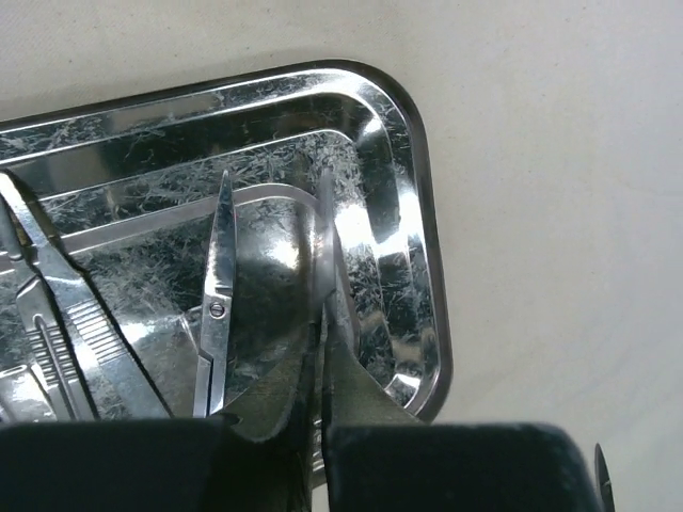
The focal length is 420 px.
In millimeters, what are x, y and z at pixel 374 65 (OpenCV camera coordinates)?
(9, -68, 144)

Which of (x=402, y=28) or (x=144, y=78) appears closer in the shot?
(x=144, y=78)

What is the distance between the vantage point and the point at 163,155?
0.423 feet

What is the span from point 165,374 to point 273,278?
5.2cm

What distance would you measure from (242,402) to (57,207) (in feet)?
0.295

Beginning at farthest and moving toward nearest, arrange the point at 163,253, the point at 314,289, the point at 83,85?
1. the point at 314,289
2. the point at 163,253
3. the point at 83,85

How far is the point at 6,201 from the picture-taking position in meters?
0.117

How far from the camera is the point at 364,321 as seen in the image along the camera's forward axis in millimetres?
173

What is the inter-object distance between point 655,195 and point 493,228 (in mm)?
106

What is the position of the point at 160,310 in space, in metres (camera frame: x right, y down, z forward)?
(-0.065, 0.018, 0.143)

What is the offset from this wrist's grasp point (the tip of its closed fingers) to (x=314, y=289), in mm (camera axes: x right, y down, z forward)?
(-5, -13, 13)

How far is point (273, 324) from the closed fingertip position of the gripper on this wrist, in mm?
24

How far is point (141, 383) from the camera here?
148 mm

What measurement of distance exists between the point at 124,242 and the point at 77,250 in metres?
0.013

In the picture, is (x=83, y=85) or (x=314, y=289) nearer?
(x=83, y=85)

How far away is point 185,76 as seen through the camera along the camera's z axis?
125 millimetres

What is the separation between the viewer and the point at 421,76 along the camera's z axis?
152mm

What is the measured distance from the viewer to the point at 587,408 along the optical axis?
9.94 inches

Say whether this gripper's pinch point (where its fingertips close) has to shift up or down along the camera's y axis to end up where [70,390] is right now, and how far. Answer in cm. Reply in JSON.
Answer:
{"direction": "down", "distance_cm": 2.0}

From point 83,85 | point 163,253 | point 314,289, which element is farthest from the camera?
point 314,289

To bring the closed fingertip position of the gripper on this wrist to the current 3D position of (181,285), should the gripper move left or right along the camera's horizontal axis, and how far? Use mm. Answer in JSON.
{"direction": "left", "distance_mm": 49}

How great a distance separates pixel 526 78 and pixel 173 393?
18.6cm

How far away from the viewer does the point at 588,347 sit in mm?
234

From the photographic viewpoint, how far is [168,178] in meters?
0.132

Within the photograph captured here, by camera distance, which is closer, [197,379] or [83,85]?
[83,85]

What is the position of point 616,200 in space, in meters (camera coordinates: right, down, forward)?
(0.136, -0.030, 0.208)
